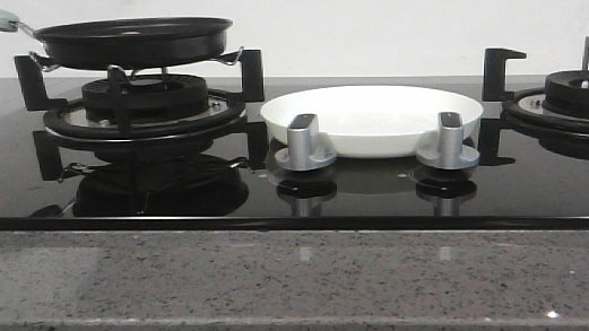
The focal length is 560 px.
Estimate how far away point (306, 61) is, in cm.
78.2
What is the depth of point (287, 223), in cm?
31.3
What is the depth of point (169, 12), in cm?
76.5
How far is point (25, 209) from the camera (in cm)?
87.5
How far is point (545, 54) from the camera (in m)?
0.776
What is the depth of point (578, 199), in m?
0.852
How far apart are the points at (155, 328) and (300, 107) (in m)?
0.325
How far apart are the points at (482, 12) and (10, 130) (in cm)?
70.7
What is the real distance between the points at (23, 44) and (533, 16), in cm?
71.2
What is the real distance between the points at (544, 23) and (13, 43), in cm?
74.2
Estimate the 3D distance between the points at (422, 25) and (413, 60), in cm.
4.7
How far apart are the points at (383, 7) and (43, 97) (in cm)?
44.1
